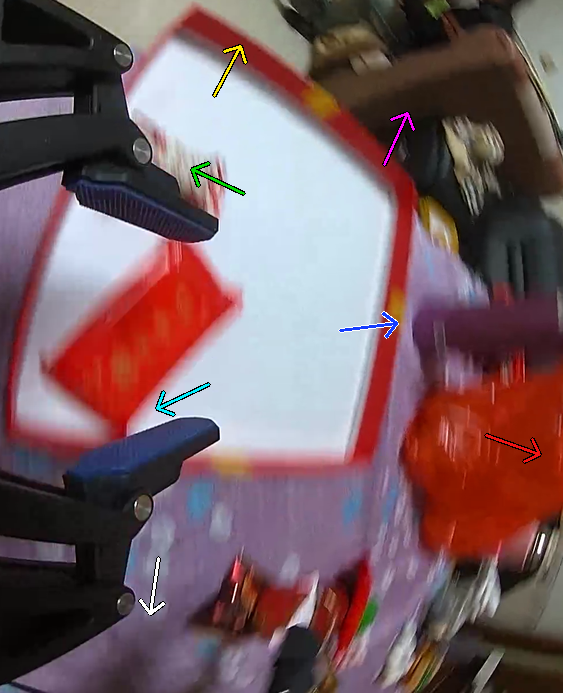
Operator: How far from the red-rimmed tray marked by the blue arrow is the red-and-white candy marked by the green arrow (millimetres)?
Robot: 202 mm
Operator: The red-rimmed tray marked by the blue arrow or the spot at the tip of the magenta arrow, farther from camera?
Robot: the spot at the tip of the magenta arrow
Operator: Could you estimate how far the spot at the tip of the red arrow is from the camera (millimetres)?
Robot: 281 mm
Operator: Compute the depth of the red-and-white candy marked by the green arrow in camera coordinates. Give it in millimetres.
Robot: 184 mm
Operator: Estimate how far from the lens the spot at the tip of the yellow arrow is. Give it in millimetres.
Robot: 172 mm
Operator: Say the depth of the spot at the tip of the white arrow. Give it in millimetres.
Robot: 174 mm
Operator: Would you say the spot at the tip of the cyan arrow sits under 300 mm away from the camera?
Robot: yes
